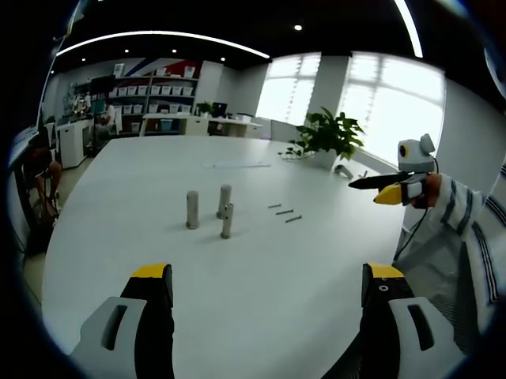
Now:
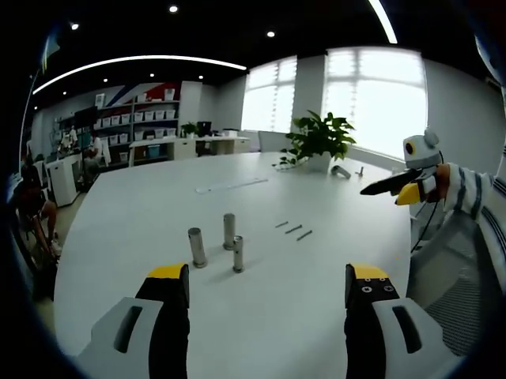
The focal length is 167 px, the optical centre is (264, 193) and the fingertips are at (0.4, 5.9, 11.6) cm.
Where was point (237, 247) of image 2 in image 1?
[227, 213]
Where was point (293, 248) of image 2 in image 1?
[281, 228]
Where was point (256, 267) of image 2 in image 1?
[243, 236]
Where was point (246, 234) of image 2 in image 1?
[238, 208]
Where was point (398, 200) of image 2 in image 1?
[377, 198]
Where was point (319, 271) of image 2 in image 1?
[300, 252]
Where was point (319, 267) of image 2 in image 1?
[302, 249]
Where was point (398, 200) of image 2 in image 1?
[378, 197]
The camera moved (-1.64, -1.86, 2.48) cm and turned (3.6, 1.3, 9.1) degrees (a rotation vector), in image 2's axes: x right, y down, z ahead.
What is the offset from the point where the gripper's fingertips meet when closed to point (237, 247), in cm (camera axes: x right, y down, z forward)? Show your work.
In image 1: (227, 213)
Lens distortion: too large to triangulate
Depth by eye ~ 21.7 cm
Right of the camera ~ -3.7 cm
Down from the camera ~ 7.5 cm
Offset = (right, down, depth) - fingertips = (-3.7, 7.5, 21.7) - (0.4, 5.9, 11.6) = (-4.1, 1.6, 10.1) cm
Between the fingers? no
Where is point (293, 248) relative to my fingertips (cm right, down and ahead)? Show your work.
In image 1: (281, 228)
Lens distortion: too large to triangulate
Depth by eye ~ 30.1 cm
Right of the camera ~ 5.6 cm
Down from the camera ~ 10.5 cm
Offset = (right, down, depth) - fingertips = (5.6, 10.5, 30.1) - (0.4, 5.9, 11.6) = (5.2, 4.6, 18.5) cm
Between the fingers? no
